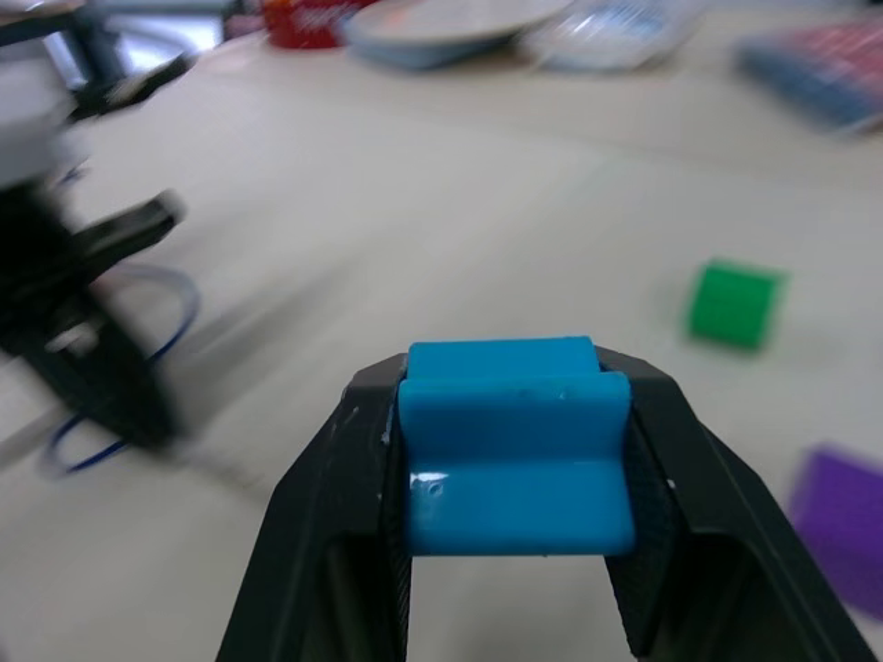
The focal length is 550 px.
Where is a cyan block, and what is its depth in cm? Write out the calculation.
Position in the image: (513, 446)
Endpoints: (406, 453), (624, 445)
Size in the image = √((624 - 406)² + (453 - 445)²) = 218 px
Actual size ≈ 2.9 cm
Distance from the camera = focal length × actual size / size in the image = 550 × 2.9 / 218 = 7.3 cm
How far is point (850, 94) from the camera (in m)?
0.342
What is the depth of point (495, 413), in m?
0.070
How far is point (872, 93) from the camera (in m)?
0.333
